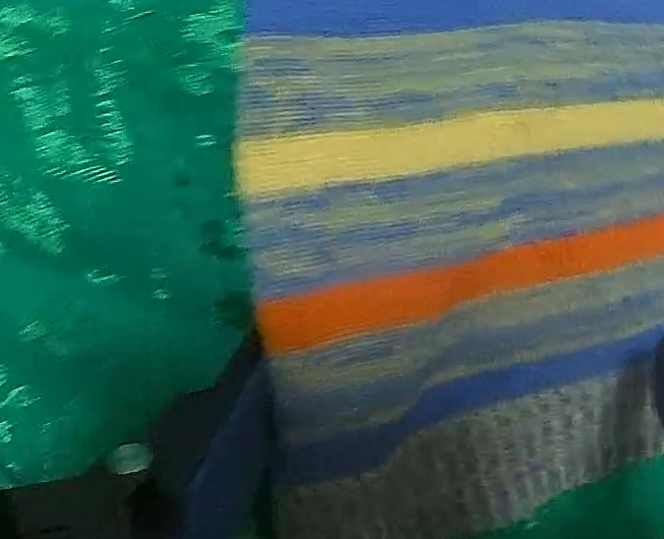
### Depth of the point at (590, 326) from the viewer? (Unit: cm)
The depth is 10.4 cm.

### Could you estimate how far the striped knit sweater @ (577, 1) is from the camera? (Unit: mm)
I'd say 106 mm.

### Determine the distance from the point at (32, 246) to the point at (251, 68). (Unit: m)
They're about 0.048 m apart.

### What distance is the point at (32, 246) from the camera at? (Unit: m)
Looks like 0.095 m.

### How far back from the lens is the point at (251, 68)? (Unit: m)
0.096 m, roughly.

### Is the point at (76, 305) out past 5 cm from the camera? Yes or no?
Yes.

